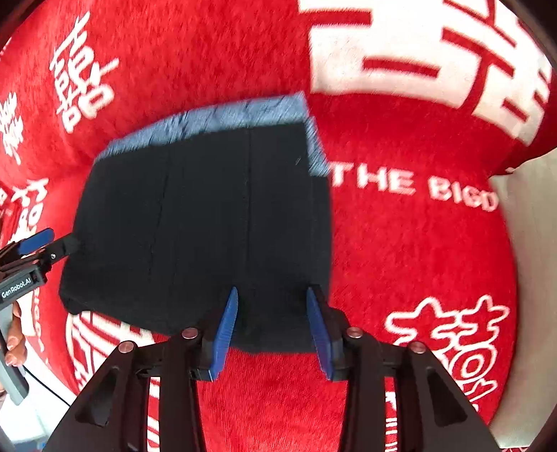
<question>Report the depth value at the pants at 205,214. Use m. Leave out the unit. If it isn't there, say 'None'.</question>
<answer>0.154</answer>
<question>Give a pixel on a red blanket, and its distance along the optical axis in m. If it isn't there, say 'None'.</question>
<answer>402,260, 0.145 metres</answer>
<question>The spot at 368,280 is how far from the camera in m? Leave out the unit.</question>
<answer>0.144</answer>
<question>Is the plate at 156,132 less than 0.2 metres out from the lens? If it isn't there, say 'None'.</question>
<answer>None</answer>
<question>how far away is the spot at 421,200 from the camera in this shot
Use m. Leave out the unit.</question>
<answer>0.156</answer>
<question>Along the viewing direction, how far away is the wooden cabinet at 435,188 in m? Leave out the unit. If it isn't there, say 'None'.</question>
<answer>None</answer>
